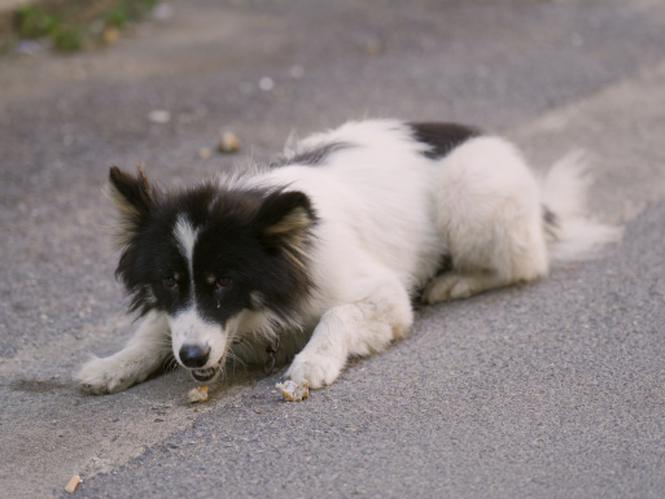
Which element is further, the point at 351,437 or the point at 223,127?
the point at 223,127

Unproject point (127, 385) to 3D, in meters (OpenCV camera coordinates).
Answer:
(-1.06, 0.70, 4.24)

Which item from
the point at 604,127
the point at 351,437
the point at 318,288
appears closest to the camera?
the point at 351,437

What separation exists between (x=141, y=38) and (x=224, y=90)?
2.09 m

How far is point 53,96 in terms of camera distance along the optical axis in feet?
27.4

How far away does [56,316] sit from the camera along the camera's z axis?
5.07 metres

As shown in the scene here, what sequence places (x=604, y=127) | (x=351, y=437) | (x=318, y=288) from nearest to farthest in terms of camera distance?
(x=351, y=437), (x=318, y=288), (x=604, y=127)

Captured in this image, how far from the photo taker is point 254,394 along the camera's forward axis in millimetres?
4041

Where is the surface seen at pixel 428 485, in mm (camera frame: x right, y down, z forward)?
(371, 914, 3221)

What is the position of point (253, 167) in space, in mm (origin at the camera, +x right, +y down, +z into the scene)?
(-461, -476, 4817)

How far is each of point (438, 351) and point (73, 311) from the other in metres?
2.32

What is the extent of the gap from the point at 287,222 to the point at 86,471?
1.44m

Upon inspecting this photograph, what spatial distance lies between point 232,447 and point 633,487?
1.60m

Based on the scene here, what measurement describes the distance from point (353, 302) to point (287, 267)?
51 cm

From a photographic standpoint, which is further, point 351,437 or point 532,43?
point 532,43

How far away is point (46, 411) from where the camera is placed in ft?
13.0

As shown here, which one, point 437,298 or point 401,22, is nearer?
point 437,298

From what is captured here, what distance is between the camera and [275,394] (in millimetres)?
3988

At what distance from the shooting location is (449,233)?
5148mm

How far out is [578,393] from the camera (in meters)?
3.84

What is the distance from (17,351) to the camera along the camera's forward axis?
4.67m

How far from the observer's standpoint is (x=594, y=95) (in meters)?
8.46

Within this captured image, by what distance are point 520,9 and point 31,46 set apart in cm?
623
